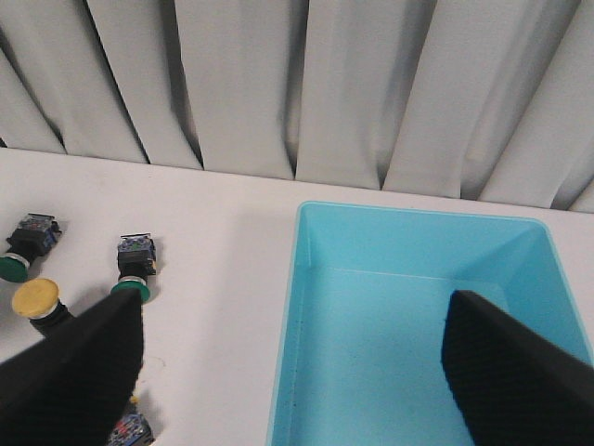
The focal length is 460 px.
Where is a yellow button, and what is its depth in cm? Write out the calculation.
Location: (35, 297)
Edges: (35, 279), (35, 317)
Size in the image = 317 - 279 = 38 px
Physical size ≈ 3.5 cm
Distance from the camera = focal length · physical size / size in the image = 460 · 3.5 / 38 = 42.4 cm
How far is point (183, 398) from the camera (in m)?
0.432
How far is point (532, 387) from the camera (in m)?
0.079
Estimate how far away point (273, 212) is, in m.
0.584
